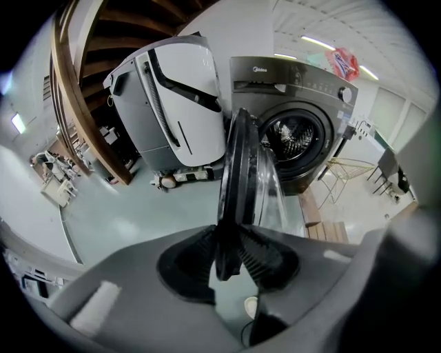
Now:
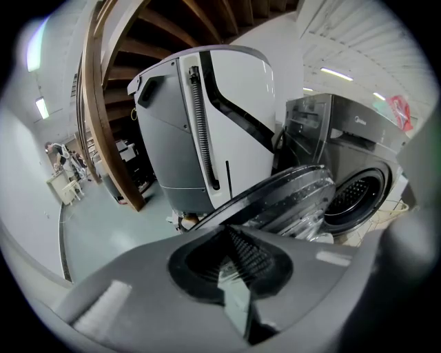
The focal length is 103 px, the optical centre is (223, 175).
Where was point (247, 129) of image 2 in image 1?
[187, 96]
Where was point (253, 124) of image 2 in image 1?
[191, 92]
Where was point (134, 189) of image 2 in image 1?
[121, 167]
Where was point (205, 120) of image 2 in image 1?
[158, 96]
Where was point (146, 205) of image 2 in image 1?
[134, 178]
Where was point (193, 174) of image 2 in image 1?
[159, 136]
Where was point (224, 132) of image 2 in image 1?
[172, 101]
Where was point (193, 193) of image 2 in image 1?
[162, 152]
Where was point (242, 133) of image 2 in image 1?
[185, 100]
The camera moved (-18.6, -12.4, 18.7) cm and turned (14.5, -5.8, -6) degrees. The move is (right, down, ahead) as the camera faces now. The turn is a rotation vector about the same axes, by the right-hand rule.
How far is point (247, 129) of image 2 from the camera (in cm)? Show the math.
Match in image 1: (187, 96)
Lens distortion: too large to triangulate
Depth: about 36.4 cm
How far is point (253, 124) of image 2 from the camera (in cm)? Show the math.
Match in image 1: (191, 92)
Lens distortion: too large to triangulate
Depth: about 36.1 cm
